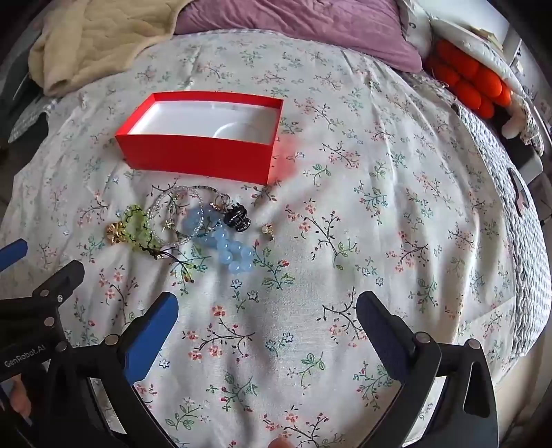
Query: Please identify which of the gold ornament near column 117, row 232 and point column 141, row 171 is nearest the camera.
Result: The gold ornament near column 117, row 232
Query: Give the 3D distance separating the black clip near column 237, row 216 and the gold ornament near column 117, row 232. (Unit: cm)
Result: About 13.2 cm
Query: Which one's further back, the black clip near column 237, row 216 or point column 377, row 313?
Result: The black clip near column 237, row 216
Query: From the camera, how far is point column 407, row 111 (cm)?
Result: About 30.8 cm
